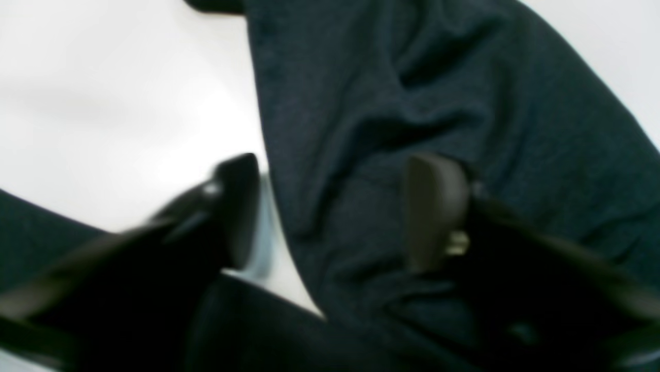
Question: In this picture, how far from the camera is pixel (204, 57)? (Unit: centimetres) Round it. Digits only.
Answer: 13

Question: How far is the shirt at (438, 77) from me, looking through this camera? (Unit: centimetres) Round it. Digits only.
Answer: 12

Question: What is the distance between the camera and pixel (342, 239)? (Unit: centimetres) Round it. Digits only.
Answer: 10

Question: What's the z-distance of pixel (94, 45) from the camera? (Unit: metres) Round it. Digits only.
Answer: 0.13

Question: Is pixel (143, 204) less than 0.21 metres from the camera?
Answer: Yes.

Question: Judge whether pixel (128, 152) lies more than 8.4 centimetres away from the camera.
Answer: Yes.

